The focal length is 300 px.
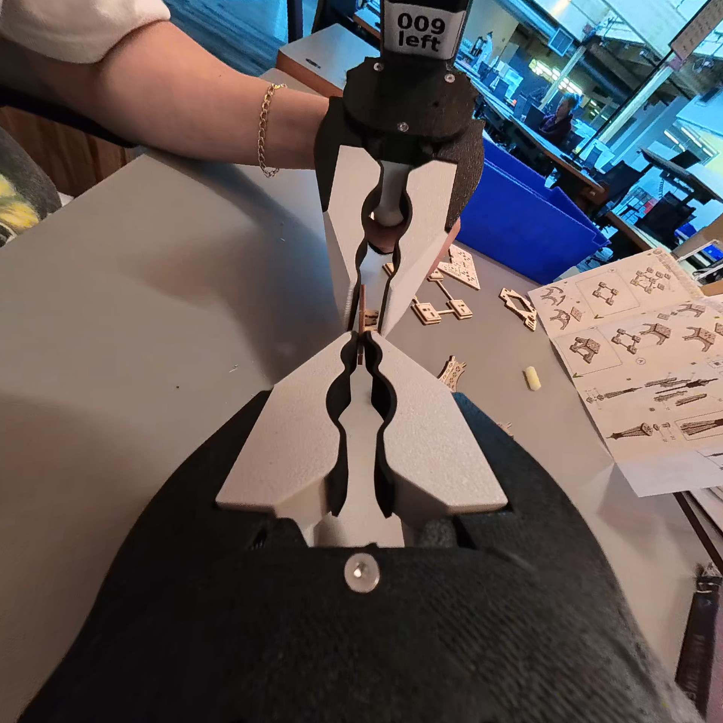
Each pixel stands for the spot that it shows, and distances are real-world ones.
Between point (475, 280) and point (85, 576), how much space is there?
43.4 centimetres

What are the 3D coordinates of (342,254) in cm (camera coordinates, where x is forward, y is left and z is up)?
(15.6, 1.0, 5.5)

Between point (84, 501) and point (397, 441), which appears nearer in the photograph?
point (397, 441)

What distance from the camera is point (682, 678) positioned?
189 mm

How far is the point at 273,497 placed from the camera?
65 mm

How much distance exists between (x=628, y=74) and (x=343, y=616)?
7.68m

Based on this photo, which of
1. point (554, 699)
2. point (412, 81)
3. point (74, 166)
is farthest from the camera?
point (74, 166)

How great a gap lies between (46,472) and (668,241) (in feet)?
16.42

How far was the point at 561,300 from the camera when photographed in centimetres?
42.9

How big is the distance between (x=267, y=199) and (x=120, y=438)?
0.853 ft

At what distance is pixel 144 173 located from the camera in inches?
9.77

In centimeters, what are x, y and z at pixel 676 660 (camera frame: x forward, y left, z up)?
(20.0, -20.8, -19.7)

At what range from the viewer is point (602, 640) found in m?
0.04

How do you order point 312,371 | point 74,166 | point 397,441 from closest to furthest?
point 397,441 → point 312,371 → point 74,166

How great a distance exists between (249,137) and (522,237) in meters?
0.39

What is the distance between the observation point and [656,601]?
0.22 m

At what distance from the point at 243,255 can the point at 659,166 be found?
5.88m

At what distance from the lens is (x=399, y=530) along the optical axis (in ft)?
0.56

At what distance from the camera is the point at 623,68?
4.70 meters

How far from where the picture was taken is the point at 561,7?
4540 mm

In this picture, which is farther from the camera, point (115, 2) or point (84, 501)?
point (115, 2)

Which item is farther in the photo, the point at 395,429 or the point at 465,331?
the point at 465,331

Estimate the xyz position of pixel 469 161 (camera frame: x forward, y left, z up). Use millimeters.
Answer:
(166, -59, 109)
